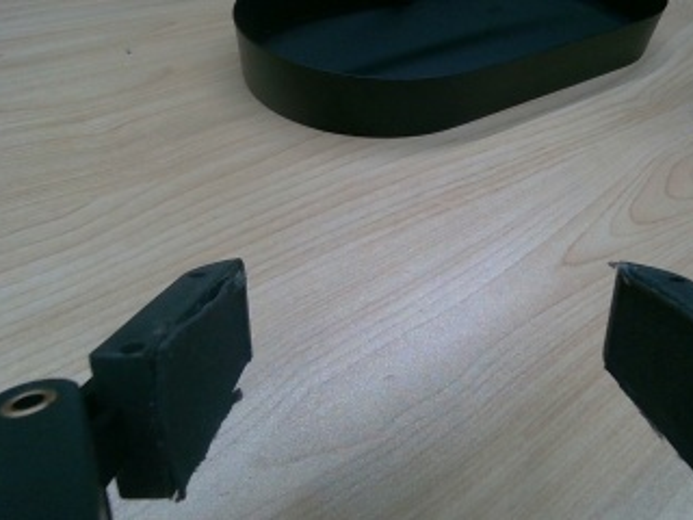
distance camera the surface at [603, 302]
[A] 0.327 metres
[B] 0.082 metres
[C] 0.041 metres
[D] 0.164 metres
[D] 0.164 metres
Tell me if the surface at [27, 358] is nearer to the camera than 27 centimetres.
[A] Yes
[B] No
[A] Yes
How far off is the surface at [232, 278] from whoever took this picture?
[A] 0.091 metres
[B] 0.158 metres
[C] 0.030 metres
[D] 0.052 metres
[A] 0.091 metres
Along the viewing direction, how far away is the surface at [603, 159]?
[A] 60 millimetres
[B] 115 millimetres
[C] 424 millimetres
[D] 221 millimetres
[D] 221 millimetres
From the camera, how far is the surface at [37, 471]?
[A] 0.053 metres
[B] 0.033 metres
[A] 0.053 metres
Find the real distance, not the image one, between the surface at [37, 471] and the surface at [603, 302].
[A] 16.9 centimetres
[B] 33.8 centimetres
[A] 16.9 centimetres
